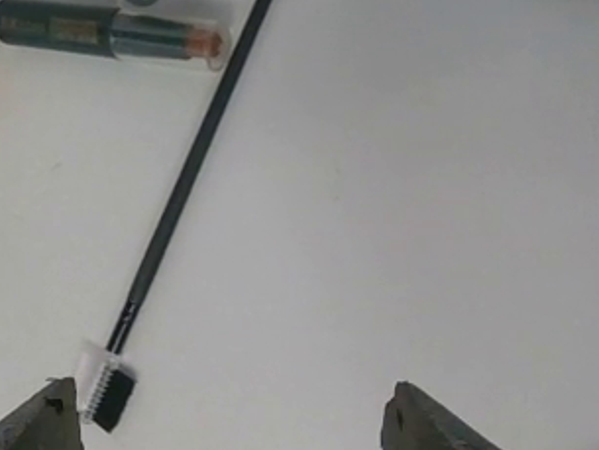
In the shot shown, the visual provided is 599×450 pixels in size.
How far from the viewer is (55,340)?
0.307 metres

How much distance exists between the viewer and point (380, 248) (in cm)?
26.7

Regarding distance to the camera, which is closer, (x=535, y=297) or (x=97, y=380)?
(x=535, y=297)

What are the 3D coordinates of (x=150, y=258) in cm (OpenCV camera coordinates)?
(-5.2, 1.2, 29.0)

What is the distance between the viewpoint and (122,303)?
0.297 m

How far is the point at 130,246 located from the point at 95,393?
0.180ft

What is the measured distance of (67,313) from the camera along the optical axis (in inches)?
12.00

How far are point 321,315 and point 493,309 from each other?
0.054 m

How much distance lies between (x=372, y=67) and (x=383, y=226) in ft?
0.161

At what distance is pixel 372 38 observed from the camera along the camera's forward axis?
268 millimetres

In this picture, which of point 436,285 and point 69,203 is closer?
point 436,285

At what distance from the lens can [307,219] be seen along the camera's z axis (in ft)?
0.902

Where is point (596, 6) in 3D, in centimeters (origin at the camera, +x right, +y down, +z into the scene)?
(8.2, -6.0, 24.7)

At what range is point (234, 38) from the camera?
0.930 feet

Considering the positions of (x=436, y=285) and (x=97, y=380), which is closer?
(x=436, y=285)

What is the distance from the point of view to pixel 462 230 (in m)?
0.259

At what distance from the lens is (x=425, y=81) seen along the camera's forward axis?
0.263 meters

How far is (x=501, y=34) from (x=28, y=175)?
6.77 inches

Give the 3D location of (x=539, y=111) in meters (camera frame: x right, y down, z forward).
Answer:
(0.068, -0.032, 0.252)

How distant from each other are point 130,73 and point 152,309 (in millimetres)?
82

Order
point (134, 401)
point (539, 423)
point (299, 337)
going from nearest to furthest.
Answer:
point (539, 423), point (299, 337), point (134, 401)

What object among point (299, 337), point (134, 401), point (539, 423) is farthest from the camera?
point (134, 401)

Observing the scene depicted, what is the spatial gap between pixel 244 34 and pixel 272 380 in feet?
0.371
